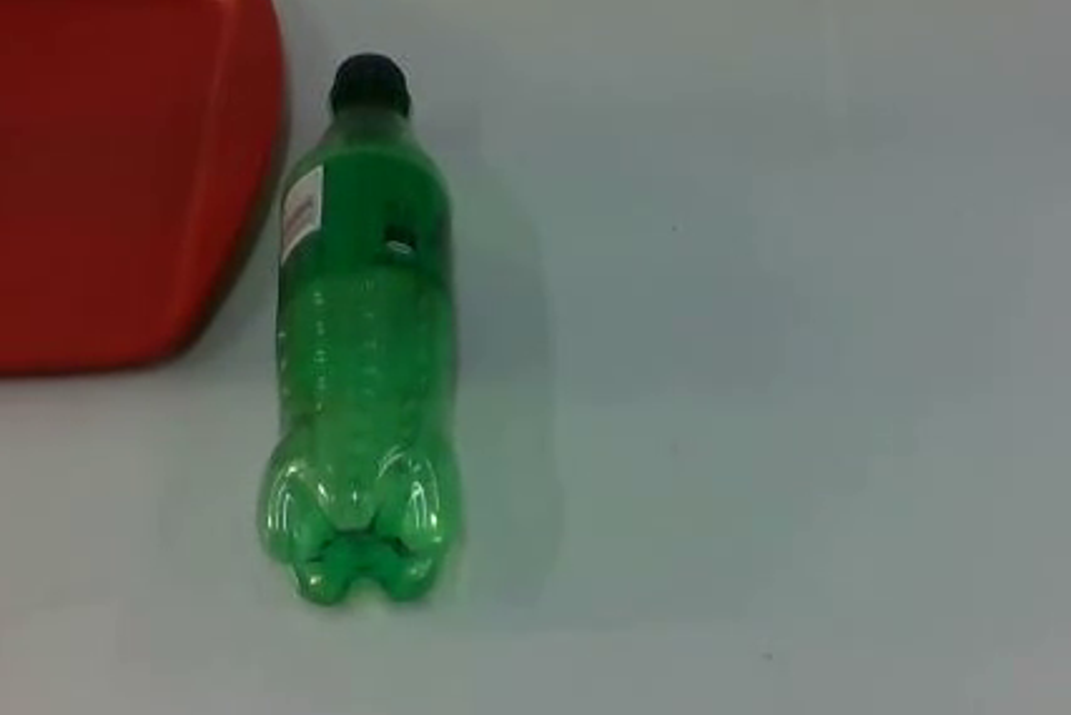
Give the 3D distance separating the red tray at (13, 154) and the bottle at (359, 487). [inches]
Answer: Around 10.8in, point to point.
Checking: how far is the red tray at (13, 154) from my camera right now? [inches]
Answer: 24.6in, roughly.
To grasp the bottle at (359, 487), what opening width is needed? [inches]
Answer: Maybe 2.3in.
Find the depth of the bottle at (359, 487). [inches]
Answer: The depth is 17.7in.
